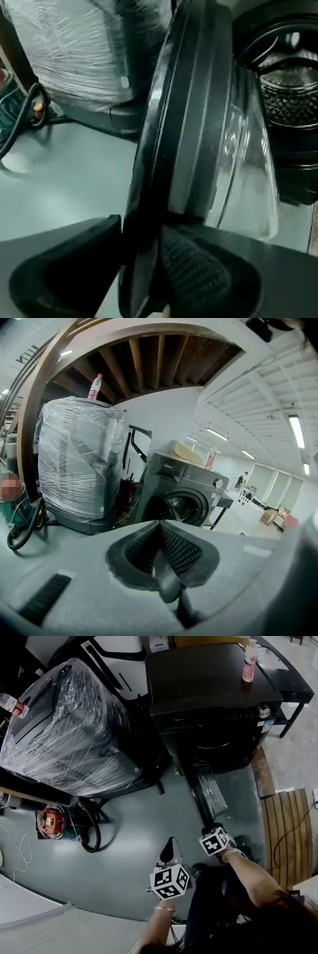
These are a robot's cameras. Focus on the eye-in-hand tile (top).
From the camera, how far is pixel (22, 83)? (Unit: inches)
around 40.8 in
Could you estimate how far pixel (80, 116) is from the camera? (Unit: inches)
around 35.8 in
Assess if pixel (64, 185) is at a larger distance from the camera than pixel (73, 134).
no
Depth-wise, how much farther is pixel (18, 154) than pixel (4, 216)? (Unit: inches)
around 7.2 in
